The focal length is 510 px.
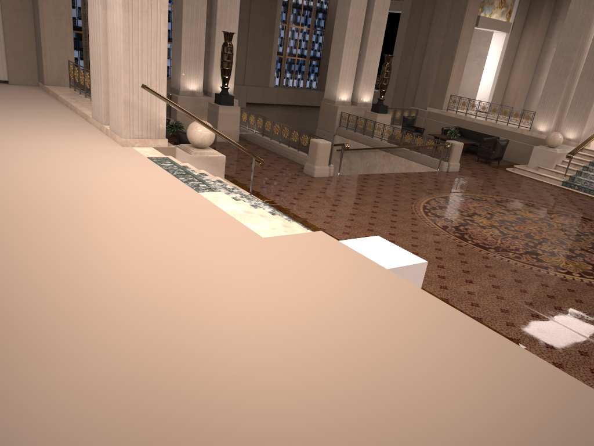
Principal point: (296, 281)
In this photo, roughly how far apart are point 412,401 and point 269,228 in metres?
2.94

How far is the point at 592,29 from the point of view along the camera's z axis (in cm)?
1562

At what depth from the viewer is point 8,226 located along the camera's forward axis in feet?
15.3

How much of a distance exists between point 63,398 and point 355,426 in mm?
1581

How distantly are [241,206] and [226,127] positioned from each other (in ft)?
29.2

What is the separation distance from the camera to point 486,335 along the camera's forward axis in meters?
3.98

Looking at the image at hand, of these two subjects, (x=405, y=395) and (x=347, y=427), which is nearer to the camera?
(x=347, y=427)

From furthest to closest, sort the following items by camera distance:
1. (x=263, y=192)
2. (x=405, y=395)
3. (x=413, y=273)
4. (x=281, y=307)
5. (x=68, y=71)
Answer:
(x=68, y=71) > (x=263, y=192) > (x=413, y=273) > (x=281, y=307) > (x=405, y=395)

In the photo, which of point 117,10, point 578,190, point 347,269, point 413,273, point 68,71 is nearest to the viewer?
point 347,269

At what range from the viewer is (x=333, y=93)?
17971 mm

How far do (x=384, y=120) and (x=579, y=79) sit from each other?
5.98m

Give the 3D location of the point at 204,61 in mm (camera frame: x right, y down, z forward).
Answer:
(-2784, -6609, 15379)

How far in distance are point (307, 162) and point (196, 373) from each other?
34.2 feet

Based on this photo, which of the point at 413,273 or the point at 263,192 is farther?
the point at 263,192

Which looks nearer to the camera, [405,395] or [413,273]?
[405,395]

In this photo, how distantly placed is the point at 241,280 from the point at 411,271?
2.17 meters

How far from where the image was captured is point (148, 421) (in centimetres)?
265

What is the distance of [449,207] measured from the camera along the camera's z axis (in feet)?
36.6

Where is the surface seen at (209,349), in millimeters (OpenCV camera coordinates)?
(-566, 437, 3311)

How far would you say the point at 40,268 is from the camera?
4.01m

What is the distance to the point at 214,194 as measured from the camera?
21.0ft

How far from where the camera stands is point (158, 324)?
138 inches

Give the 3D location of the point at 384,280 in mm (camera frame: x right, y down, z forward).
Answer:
(800, -14, 4682)
